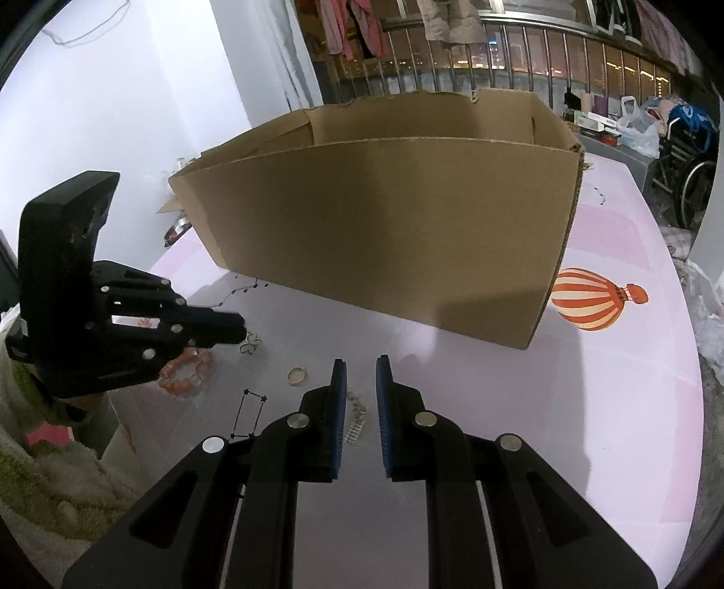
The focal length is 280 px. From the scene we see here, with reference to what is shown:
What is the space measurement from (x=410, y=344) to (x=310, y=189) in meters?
0.103

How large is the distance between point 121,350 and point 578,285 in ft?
0.973

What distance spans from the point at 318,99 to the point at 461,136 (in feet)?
4.275

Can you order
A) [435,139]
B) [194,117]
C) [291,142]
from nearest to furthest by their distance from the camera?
1. [435,139]
2. [291,142]
3. [194,117]

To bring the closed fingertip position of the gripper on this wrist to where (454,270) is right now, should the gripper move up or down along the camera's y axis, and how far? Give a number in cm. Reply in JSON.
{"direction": "up", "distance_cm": 5.1}

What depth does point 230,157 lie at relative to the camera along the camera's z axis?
0.252 meters

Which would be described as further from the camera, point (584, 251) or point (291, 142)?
point (291, 142)

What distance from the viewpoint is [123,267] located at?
6.31 inches

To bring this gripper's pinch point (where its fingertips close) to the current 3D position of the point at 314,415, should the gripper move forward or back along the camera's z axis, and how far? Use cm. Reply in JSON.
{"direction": "back", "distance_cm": 4.7}

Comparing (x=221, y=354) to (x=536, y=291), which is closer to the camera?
(x=536, y=291)

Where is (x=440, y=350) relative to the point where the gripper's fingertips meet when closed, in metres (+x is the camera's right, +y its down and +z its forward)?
(0.047, -0.008, 0.025)

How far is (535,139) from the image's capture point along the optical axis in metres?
0.192

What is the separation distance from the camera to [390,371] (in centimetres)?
10.6

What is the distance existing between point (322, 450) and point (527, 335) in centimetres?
11.9

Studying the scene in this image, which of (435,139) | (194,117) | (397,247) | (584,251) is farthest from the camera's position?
(194,117)

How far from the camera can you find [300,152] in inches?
4.41

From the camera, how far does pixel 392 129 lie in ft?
0.926

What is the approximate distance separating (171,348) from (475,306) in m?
0.170

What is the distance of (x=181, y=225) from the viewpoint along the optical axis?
1080mm

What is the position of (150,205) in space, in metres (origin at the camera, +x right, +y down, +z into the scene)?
(-1.148, -0.529, 1.156)

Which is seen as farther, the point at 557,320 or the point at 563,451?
the point at 557,320

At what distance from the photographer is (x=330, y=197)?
127mm

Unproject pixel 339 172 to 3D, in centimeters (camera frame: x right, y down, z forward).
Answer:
(-0.8, -5.6, 11.3)

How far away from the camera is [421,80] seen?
1.647 m

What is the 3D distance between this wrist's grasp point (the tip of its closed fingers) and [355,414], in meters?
0.026

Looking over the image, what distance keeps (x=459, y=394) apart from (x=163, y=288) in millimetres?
211

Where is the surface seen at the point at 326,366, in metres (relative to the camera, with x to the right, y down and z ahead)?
(-0.019, 0.040, 0.164)
